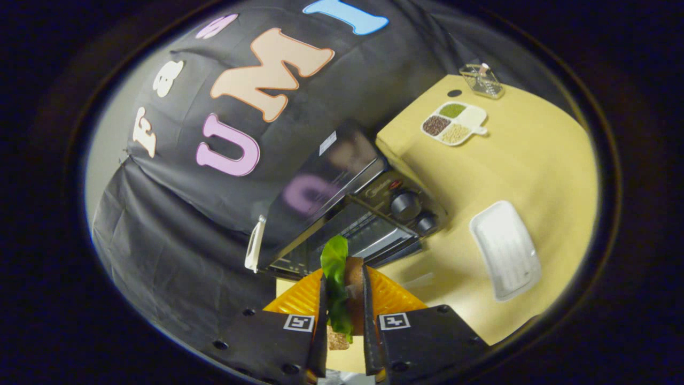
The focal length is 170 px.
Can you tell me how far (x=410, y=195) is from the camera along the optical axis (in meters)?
0.163

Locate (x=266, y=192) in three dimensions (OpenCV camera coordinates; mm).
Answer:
(-385, -38, 783)

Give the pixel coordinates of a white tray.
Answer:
(505, 248)

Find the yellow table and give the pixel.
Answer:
(535,161)

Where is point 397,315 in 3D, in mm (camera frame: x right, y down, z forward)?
(24, 62, 63)

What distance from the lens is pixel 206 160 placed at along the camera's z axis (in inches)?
22.61

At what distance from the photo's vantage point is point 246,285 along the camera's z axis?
693mm

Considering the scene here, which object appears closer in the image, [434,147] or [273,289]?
[434,147]

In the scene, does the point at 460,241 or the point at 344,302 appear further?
the point at 460,241

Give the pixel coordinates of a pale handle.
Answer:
(254, 244)

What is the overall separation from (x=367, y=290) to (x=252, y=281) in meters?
0.920

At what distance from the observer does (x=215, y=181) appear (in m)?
0.660

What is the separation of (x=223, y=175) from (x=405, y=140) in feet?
2.498

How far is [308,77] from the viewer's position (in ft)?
1.422

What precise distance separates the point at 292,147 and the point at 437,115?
538 mm

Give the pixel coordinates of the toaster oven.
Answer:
(342,203)

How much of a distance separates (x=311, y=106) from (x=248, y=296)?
102.5cm

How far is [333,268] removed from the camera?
0.405 feet

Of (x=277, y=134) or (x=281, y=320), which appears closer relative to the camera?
(x=281, y=320)

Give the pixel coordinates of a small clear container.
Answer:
(481, 81)

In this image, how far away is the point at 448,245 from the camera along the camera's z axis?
0.857 feet

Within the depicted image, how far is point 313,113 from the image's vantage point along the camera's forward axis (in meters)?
0.548
